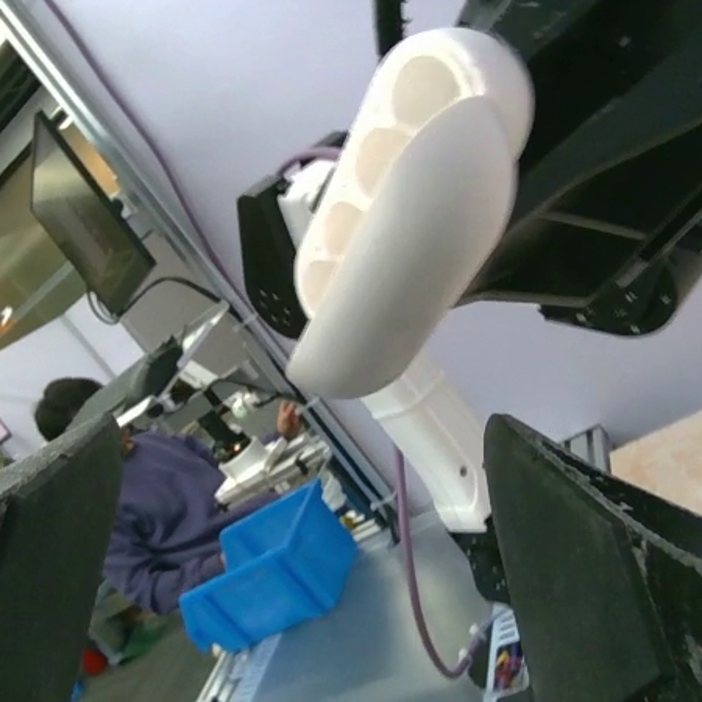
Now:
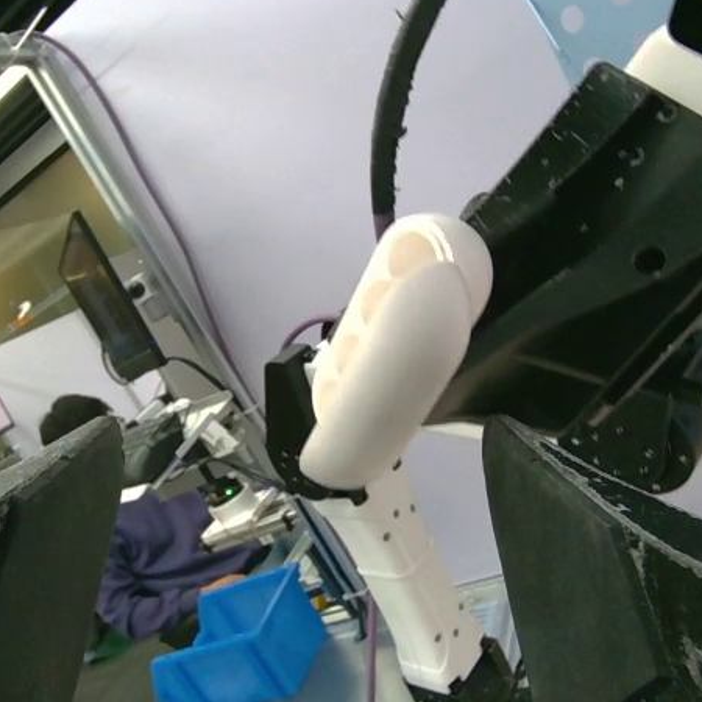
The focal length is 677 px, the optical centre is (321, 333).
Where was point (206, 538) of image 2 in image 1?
[220, 497]
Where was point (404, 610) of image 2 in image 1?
[444, 440]
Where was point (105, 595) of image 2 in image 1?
[124, 573]
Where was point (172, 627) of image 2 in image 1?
hidden
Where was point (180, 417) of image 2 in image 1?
[176, 340]
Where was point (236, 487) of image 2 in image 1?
[244, 441]
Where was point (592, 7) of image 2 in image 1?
out of view
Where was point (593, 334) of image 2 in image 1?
moved
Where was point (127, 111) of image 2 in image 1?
[80, 17]
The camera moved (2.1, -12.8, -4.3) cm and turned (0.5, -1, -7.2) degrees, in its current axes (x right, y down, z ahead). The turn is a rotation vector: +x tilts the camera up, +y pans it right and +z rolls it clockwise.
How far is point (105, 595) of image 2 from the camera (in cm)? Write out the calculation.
Match in image 1: (124, 573)
Lens distortion: small
Without the rotation = (124, 573) rotated by (-0.5, 1, 7.2) degrees = (107, 553)
Parallax in y = 553 - 595 = -42 px
Pixels from centre = 553 - 333 = 220 px
Depth = (focal length × move down - pixels from centre × move ahead) / parallax = (677 × (-12.8) - 220 × (-4.3)) / (-42) = (-8665.6 - (-946)) / (-42) = -7719.6 / (-42) = 183.8 cm
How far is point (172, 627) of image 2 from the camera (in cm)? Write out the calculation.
Match in image 1: hidden, so can't triangulate
Estimated depth ≈ 177.6 cm
